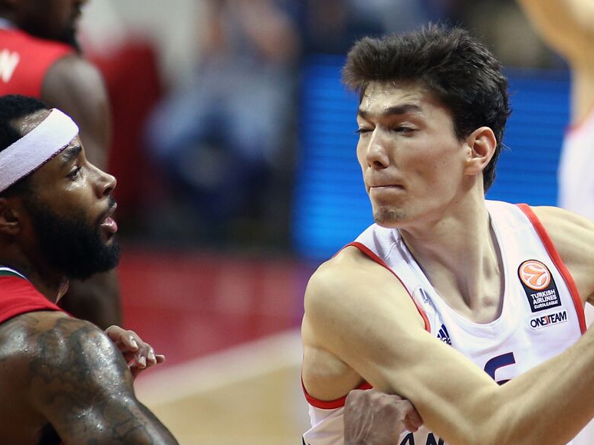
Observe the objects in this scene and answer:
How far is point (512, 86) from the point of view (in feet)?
69.0

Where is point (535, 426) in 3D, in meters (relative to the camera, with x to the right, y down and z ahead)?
(0.49, 0.42, 5.58)

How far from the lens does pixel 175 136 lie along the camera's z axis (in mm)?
24820

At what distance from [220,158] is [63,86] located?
16.2m

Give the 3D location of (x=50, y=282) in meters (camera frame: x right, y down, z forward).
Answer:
(-0.56, 0.14, 6.18)

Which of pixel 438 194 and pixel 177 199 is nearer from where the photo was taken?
pixel 438 194

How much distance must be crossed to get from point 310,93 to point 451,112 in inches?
647

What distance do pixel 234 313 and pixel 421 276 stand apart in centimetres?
1549

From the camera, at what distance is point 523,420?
5.60m

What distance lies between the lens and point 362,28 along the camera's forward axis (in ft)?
75.2

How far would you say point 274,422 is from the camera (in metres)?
16.3

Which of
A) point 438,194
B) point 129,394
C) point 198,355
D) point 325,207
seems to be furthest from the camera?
point 325,207

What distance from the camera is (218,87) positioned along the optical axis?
24.7m

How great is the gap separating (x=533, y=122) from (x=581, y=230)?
570 inches

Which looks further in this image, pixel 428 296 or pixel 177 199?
pixel 177 199

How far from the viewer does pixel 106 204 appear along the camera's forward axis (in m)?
6.15

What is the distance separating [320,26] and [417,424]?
18041mm

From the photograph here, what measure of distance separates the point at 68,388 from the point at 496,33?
17.7 m

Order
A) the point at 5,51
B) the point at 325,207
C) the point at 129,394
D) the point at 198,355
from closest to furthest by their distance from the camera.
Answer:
the point at 129,394 < the point at 5,51 < the point at 198,355 < the point at 325,207

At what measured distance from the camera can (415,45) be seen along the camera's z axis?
645cm

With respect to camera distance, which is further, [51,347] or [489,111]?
[489,111]

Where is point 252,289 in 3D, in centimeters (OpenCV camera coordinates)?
(-39, 59, 2374)

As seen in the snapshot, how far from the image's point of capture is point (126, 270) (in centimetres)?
2475
